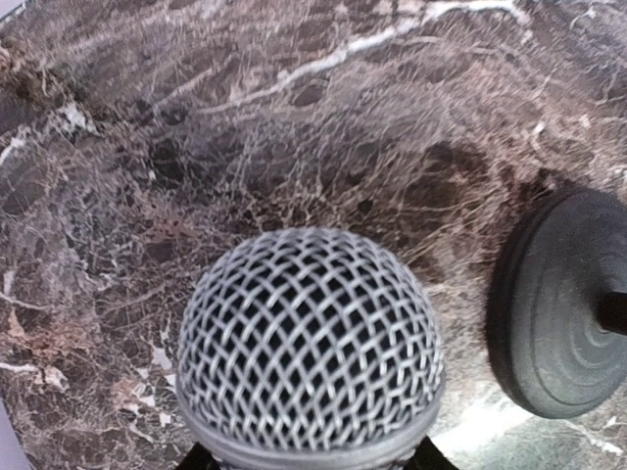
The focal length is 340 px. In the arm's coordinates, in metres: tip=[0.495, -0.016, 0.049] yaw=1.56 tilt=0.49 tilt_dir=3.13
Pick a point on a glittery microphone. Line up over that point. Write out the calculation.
Glittery microphone: pixel (310, 347)
Spot straight below the gripper: (313, 380)
Gap right in the image ~ -0.001 m
Gap up in the image ~ 0.032 m
Image right, in the arm's axes = (cos(yaw), sin(yaw)) = (cos(1.56), sin(1.56)) = (0.011, 1.000)
Image up, in the arm's axes = (-sin(yaw), cos(yaw)) = (-1.000, 0.011)
Move = gap right * image right + gap up * image up = -0.001 * (0.011, 1.000) + 0.032 * (-1.000, 0.011) = (-0.032, -0.001) m
Target = tip + move = (0.495, -0.016) + (-0.032, -0.001) = (0.463, -0.017) m
Distance to move = sqrt((-0.032)**2 + (-0.001)**2) = 0.032 m
Lined up already (within 0.02 m)? 0.032 >= 0.02, so no
